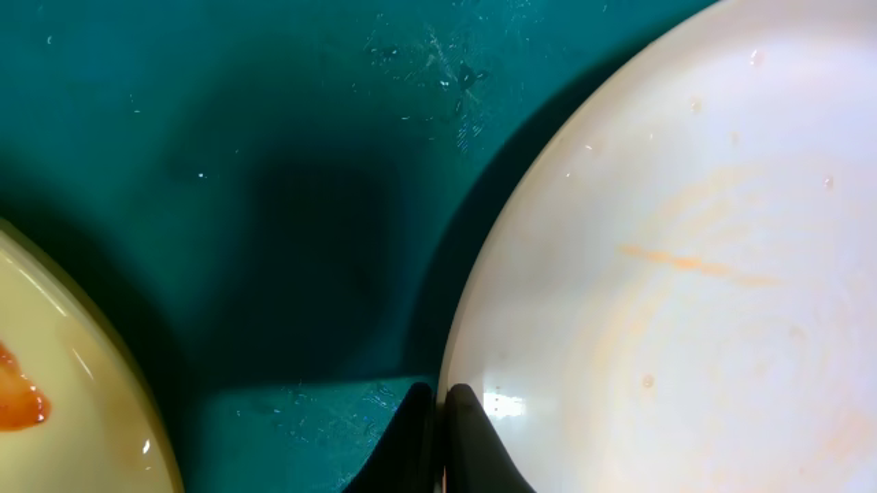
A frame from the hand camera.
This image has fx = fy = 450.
### how much to move the arm left or right and up or down so it lines up with the yellow-green plate at pixel x=56, y=384
(in millimetres) Just the number. Positive means right and up.
-76, 9

